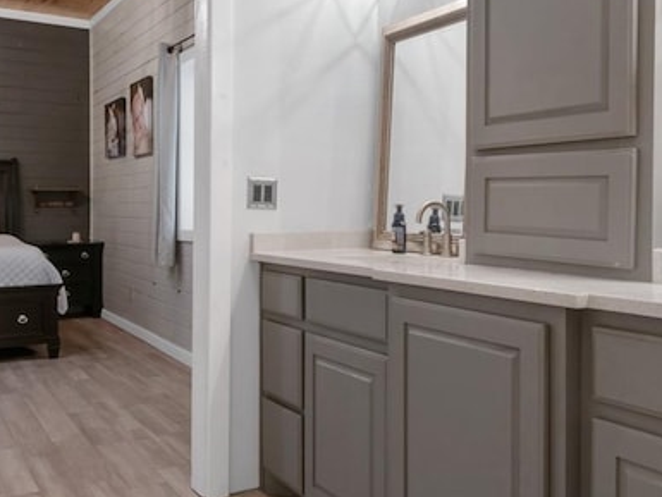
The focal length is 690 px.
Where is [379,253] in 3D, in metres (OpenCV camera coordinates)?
(0.18, 0.02, 2.62)

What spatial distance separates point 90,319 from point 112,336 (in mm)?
863

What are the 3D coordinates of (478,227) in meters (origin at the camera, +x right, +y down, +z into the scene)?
(0.44, -0.06, 2.08)

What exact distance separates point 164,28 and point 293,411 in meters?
3.65

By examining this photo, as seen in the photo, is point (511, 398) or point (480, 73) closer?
point (511, 398)

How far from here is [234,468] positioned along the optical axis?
263cm

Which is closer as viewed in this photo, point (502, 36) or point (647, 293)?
point (647, 293)

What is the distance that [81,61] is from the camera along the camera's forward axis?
22.6 feet

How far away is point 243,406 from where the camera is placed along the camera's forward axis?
2.64 metres

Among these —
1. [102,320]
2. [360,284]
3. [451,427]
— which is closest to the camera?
[451,427]

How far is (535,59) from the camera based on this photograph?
1826mm

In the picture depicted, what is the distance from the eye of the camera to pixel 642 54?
1594 millimetres

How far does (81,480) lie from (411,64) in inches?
82.1

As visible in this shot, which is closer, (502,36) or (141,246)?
(502,36)

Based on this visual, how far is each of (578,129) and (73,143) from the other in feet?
20.0

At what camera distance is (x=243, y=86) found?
2.55m

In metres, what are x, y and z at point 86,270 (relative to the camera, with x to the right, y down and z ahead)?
(-2.26, 0.20, 6.32)

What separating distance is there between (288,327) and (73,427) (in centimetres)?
157

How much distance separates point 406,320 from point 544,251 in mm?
411

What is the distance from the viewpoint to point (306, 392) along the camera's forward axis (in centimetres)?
236

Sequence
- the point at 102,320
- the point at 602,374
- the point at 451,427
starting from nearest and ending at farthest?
the point at 602,374
the point at 451,427
the point at 102,320

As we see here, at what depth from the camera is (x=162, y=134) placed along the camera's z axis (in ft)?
16.3

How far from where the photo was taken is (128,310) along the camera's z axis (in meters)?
5.90
